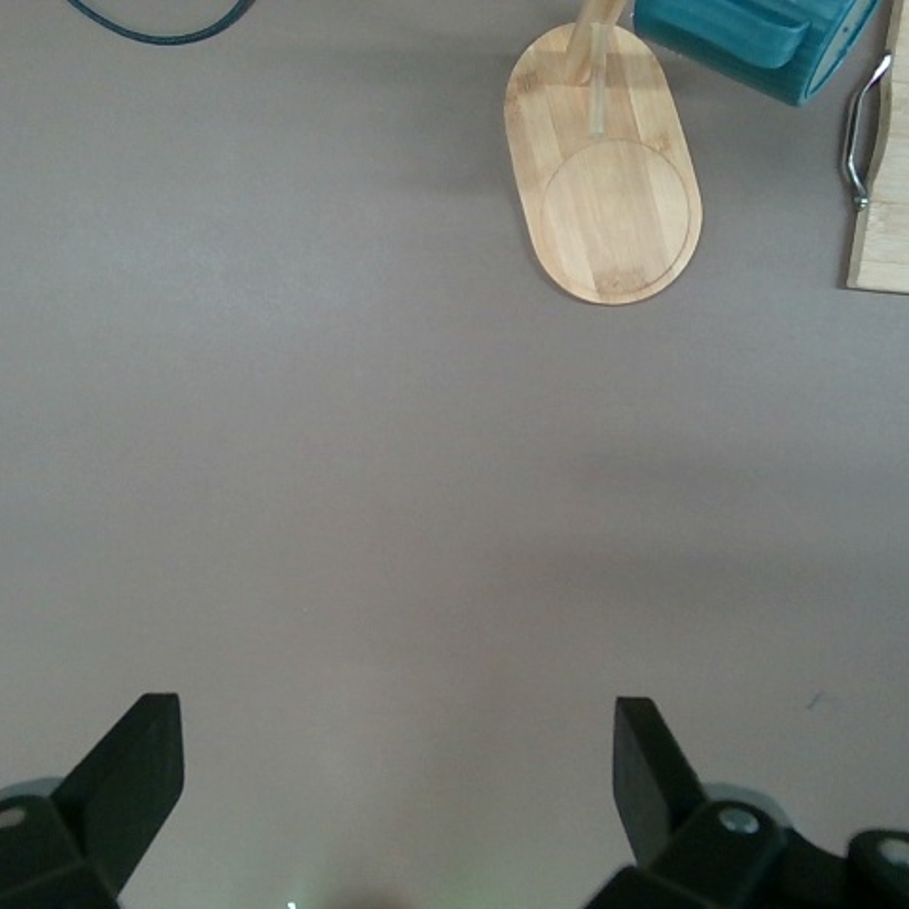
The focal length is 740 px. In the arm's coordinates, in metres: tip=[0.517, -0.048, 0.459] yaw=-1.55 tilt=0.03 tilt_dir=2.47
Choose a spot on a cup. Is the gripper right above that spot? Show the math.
Cup: pixel (739, 36)
Spot straight below the gripper: (442, 474)
Gap right in the image ≈ 0.152 m
Gap up in the image ≈ 0.241 m
Image right, in the arm's axes = (cos(yaw), sin(yaw)) = (cos(-1.55), sin(-1.55)) = (0.021, -1.000)
Image up, in the arm's axes = (-sin(yaw), cos(yaw)) = (1.000, 0.021)
Move = gap right * image right + gap up * image up = 0.152 * (0.021, -1.000) + 0.241 * (1.000, 0.021) = (0.244, -0.147) m
Goal = tip + move = (0.517, -0.048) + (0.244, -0.147) = (0.761, -0.195) m
Length of the move = sqrt(0.244^2 + (-0.147)^2) = 0.285 m
Lined up (within 0.02 m)? 0.285 >= 0.02, so no
